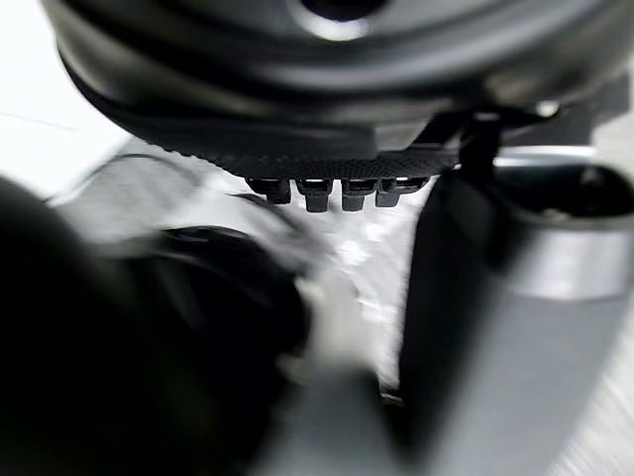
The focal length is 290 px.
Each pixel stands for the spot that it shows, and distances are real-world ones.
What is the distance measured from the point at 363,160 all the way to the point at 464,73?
25 millimetres

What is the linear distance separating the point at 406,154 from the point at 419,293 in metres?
0.03

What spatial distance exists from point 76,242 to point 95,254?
1.0 cm

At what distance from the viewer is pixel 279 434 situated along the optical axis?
0.217 feet

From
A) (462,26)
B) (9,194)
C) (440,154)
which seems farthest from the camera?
(9,194)

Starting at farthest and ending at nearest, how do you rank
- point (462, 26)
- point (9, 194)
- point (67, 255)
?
point (67, 255) > point (9, 194) > point (462, 26)

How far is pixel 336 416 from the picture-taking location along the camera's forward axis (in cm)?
6.7

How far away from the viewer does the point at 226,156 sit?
0.206 feet

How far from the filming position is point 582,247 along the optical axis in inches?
1.59

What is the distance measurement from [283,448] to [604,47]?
0.287ft

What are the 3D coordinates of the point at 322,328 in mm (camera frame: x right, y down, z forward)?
(-3, 28, 110)

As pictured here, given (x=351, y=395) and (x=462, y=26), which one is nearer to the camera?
(x=462, y=26)

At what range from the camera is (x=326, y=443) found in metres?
0.06

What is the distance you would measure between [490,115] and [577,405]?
1.95 inches

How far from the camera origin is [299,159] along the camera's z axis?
6.2cm

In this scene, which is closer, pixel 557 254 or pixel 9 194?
pixel 557 254

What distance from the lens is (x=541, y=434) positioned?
0.05 metres

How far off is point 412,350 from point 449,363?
0.01m

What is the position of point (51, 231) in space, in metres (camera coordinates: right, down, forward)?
(-0.141, -0.011, 0.148)

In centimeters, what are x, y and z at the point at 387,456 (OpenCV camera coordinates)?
(1.3, 4.5, 6.6)

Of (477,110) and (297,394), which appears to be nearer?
(477,110)

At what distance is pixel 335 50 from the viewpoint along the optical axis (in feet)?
0.13

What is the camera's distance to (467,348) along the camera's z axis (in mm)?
51
